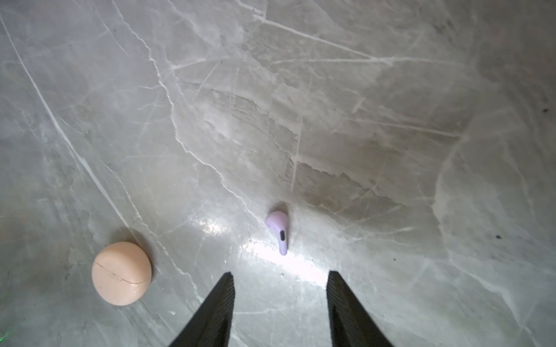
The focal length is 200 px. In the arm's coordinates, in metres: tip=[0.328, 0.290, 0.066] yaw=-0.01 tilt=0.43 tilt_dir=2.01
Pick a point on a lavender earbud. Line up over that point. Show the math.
Lavender earbud: at (276, 219)
Spot straight below the gripper: (292, 238)
Gap right in the picture ≈ -0.010 m
Gap up in the picture ≈ 0.014 m
Picture right, in the arm's axes = (cos(yaw), sin(yaw)) = (cos(-0.01), sin(-0.01)) = (1.000, -0.010)
Picture up, in the arm's axes = (-sin(yaw), cos(yaw)) = (0.010, 1.000)
Move = gap right × picture right + gap up × picture up = -0.010 × (1.000, -0.010) + 0.014 × (0.010, 1.000) = (-0.010, 0.014) m
New position = tip + move = (0.328, 0.290) + (-0.010, 0.014) = (0.318, 0.304) m
Length of the move = √((-0.010)² + 0.014²) = 0.017 m
Lined up before the move (within 0.02 m)? 0.017 < 0.02, so yes
